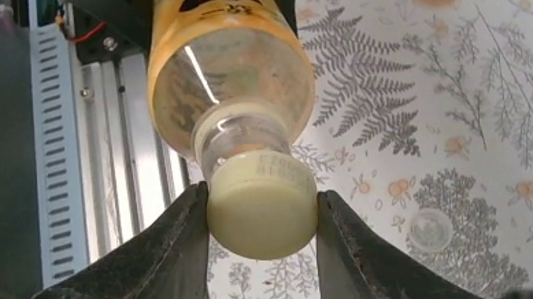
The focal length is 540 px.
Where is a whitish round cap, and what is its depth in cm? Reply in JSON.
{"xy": [262, 191], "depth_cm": 13.6}
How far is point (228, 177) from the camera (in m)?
0.140
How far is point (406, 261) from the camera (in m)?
0.095
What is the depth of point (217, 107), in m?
0.171
